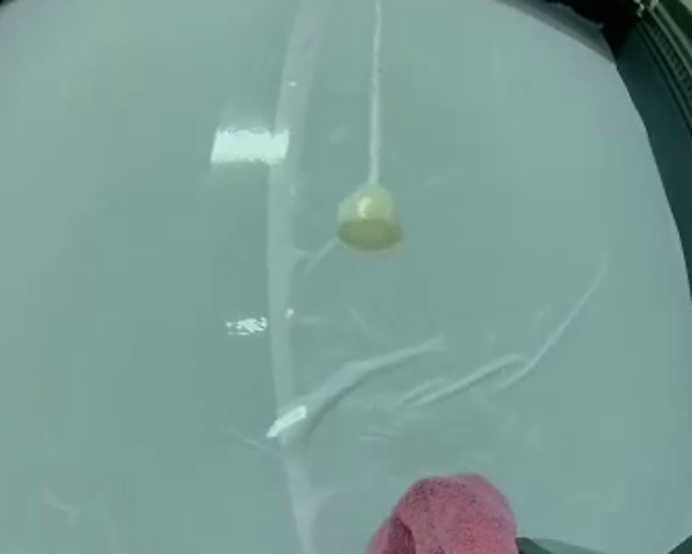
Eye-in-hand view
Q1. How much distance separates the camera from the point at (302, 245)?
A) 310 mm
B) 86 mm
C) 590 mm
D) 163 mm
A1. D

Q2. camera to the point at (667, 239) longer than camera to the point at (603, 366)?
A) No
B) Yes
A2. B

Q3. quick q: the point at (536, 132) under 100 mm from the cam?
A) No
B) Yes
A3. A

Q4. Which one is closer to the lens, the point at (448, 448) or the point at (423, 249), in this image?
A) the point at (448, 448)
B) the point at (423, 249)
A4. A

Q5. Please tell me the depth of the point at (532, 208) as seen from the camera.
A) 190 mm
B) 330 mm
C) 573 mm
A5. A

